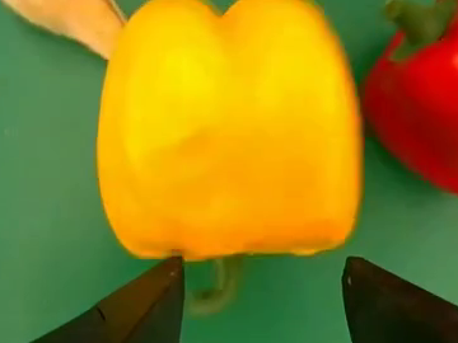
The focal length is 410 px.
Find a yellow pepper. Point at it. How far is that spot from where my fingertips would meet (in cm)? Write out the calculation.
Where the fingertips would meet: pixel (264, 279), depth ≈ 11.0 cm
Yellow pepper: pixel (229, 141), depth ≈ 9.8 cm
Forward = object depth - fingertip depth = 9.8 - 11.0 = -1.2 cm
Right of the fingertips ≈ -0.9 cm
Down from the fingertips ≈ -3.5 cm
Total distance = √(forward² + right² + down²) = √((-1.2)² + (-0.9)² + (-3.5)²) = 3.8 cm
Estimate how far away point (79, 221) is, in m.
0.16
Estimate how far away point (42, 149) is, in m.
0.16
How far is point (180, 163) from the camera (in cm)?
10.0
